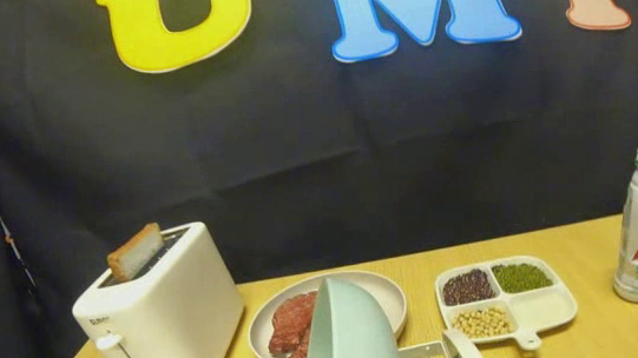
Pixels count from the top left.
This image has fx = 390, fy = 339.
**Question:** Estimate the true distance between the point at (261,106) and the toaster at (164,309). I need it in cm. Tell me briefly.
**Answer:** That's roughly 45.5 cm.

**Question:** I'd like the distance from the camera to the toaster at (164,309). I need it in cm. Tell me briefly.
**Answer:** That's 34.4 cm.

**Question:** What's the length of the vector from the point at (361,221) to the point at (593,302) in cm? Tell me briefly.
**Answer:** Best guess: 44.1 cm.

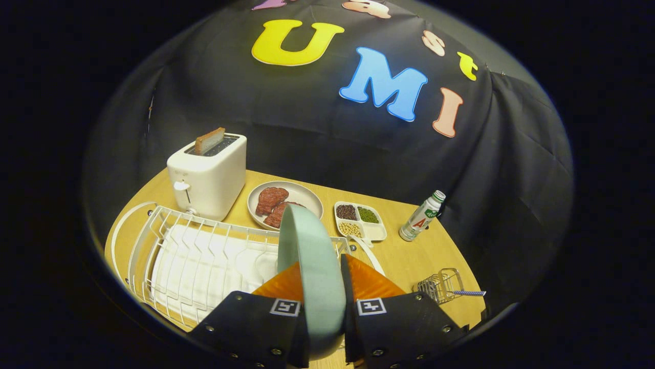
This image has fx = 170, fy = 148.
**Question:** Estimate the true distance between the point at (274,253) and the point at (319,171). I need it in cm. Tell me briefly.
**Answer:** That's roughly 46.6 cm.

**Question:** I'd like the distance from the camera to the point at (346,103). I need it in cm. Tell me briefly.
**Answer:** That's 55.2 cm.

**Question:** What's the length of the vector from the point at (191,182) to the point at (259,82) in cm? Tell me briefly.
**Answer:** Best guess: 49.1 cm.

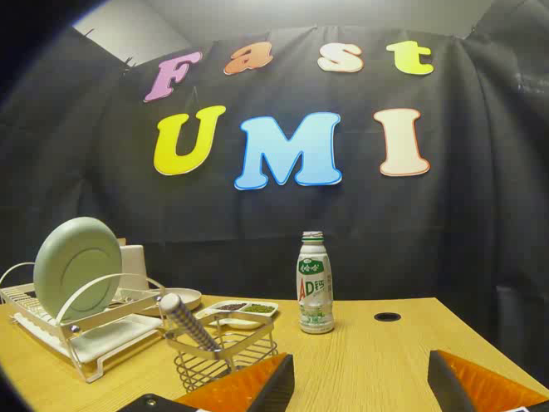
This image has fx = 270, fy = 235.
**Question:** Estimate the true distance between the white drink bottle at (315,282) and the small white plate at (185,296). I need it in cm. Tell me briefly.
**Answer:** That's roughly 38.8 cm.

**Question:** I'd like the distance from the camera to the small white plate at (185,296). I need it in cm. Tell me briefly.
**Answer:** That's 63.8 cm.

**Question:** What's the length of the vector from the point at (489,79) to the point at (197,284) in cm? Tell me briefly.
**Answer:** Best guess: 138.6 cm.

